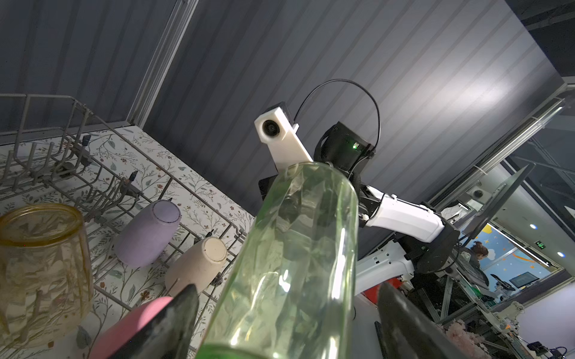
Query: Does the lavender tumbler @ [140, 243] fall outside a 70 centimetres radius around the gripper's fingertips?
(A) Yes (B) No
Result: B
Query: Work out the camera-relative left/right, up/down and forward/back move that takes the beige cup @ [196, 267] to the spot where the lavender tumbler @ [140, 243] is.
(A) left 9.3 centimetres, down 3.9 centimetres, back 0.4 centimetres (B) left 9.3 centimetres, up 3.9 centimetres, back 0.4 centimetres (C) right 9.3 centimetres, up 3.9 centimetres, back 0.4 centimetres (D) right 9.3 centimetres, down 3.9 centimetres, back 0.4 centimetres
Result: B
